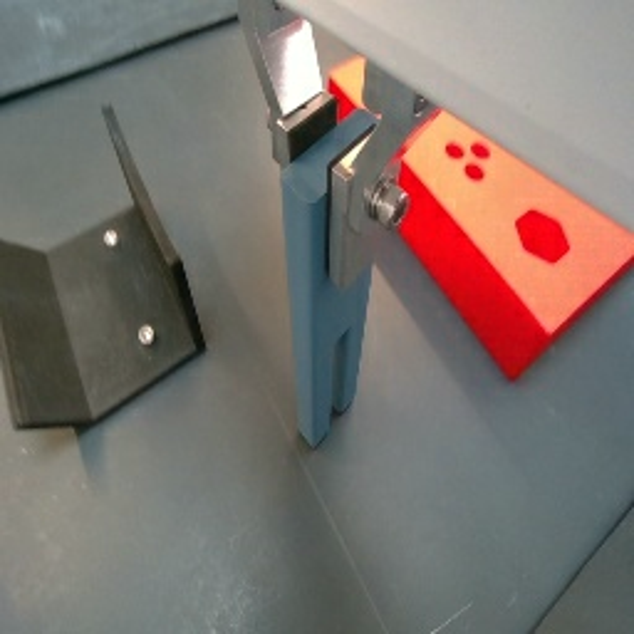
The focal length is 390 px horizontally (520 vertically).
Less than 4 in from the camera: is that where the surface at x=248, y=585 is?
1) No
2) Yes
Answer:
1
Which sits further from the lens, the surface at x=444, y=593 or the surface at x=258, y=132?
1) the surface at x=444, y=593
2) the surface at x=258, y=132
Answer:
2
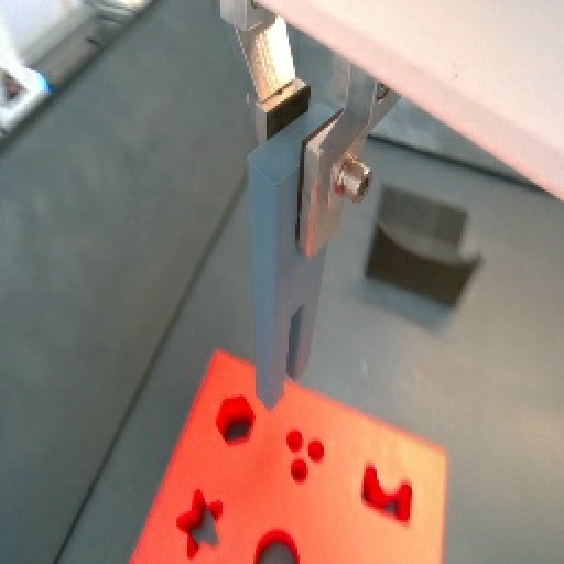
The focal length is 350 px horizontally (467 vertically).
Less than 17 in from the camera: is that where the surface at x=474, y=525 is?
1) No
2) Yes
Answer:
2
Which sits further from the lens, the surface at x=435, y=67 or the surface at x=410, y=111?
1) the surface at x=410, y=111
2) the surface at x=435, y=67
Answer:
1
